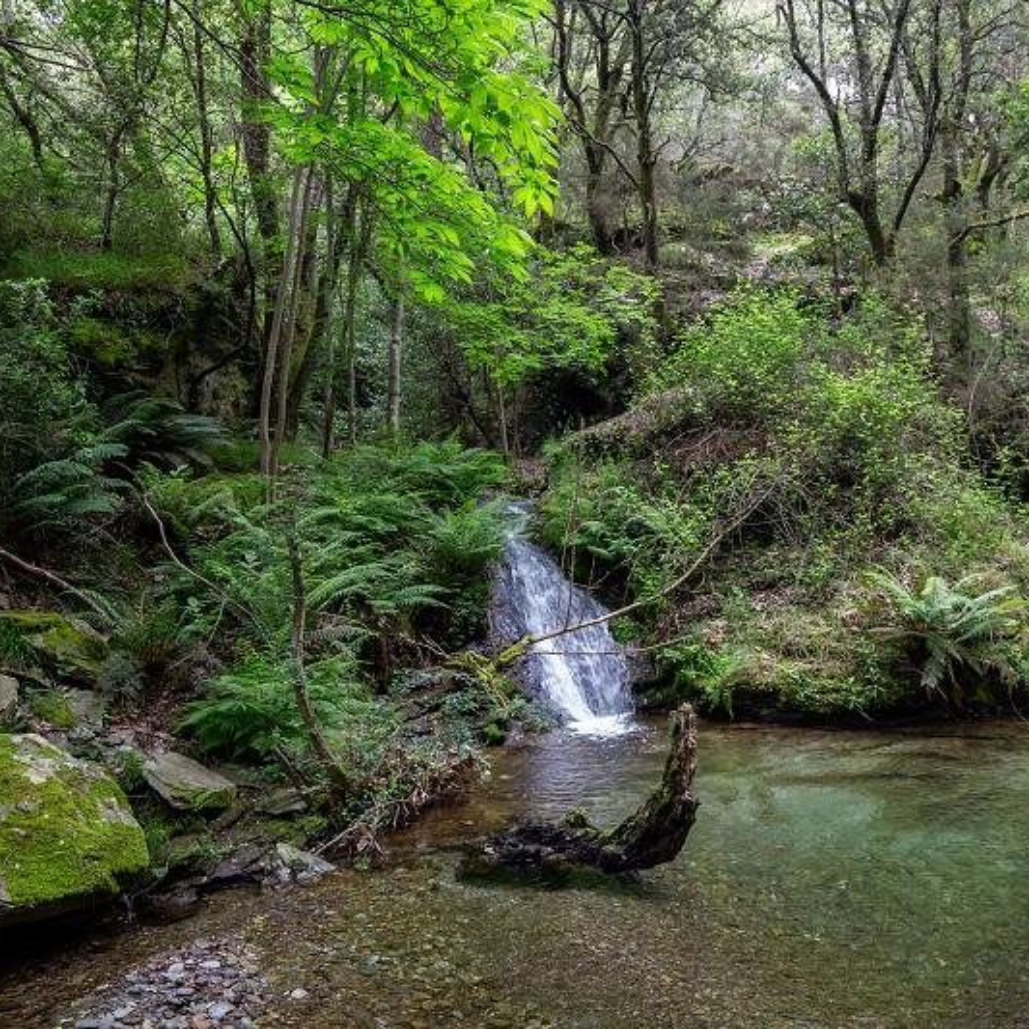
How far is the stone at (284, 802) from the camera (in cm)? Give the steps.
Endpoints: (254, 808), (308, 801)
Real size ≈ 36.4 cm
Apparent size = √((308 − 254)² + (808 − 801)²) = 54 px
Focal length ≈ 820 px
Distance from the camera = focal length × real size ÷ apparent size = 820 × 36.4 ÷ 54 = 552.7 cm
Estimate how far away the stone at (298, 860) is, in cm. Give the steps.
Endpoints: (273, 847), (334, 871)
Real size ≈ 38.6 cm
Apparent size = √((334 − 273)² + (871 − 847)²) = 66 px
Distance from the camera = focal length × real size ÷ apparent size = 820 × 38.6 ÷ 66 = 479.6 cm
